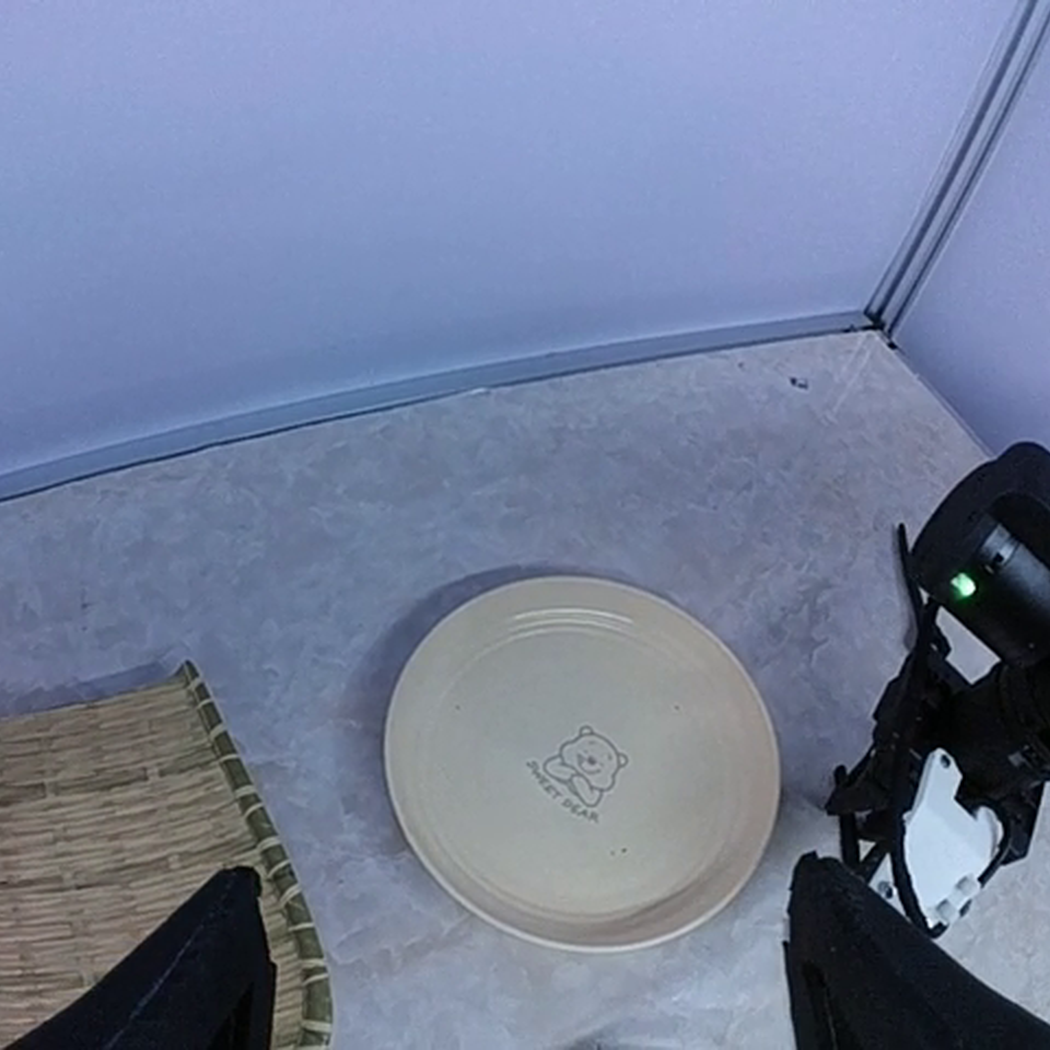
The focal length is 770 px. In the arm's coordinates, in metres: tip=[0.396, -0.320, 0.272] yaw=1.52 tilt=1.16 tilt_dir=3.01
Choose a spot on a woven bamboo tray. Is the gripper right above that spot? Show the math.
Woven bamboo tray: pixel (95, 810)
Where the gripper would land: (419, 1018)
Offset right in the image: about -0.157 m
Offset up in the image: about 0.076 m
Image right, in the arm's axes = (cos(yaw), sin(yaw)) = (cos(1.52), sin(1.52)) = (0.051, 0.999)
Image up, in the arm's axes = (-sin(yaw), cos(yaw)) = (-0.999, 0.051)
Move = offset right * image right + offset up * image up = -0.157 * (0.051, 0.999) + 0.076 * (-0.999, 0.051) = (-0.084, -0.153) m
Target = tip + move = (0.396, -0.320) + (-0.084, -0.153) = (0.312, -0.473) m
Distance to move = sqrt((-0.084)^2 + (-0.153)^2) = 0.175 m
Lined up (within 0.02 m)? 0.175 >= 0.02, so no
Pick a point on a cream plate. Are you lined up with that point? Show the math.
Cream plate: pixel (582, 753)
Where the gripper would land: (419, 1018)
Offset right in the image: about 0.078 m
Offset up in the image: about 0.134 m
Image right, in the arm's axes = (cos(yaw), sin(yaw)) = (cos(1.52), sin(1.52)) = (0.051, 0.999)
Image up, in the arm's axes = (-sin(yaw), cos(yaw)) = (-0.999, 0.051)
Move = offset right * image right + offset up * image up = 0.078 * (0.051, 0.999) + 0.134 * (-0.999, 0.051) = (-0.130, 0.085) m
Target = tip + move = (0.396, -0.320) + (-0.130, 0.085) = (0.266, -0.235) m
Distance to move = sqrt((-0.130)^2 + 0.085^2) = 0.155 m
Lined up (within 0.02 m)? 0.155 >= 0.02, so no
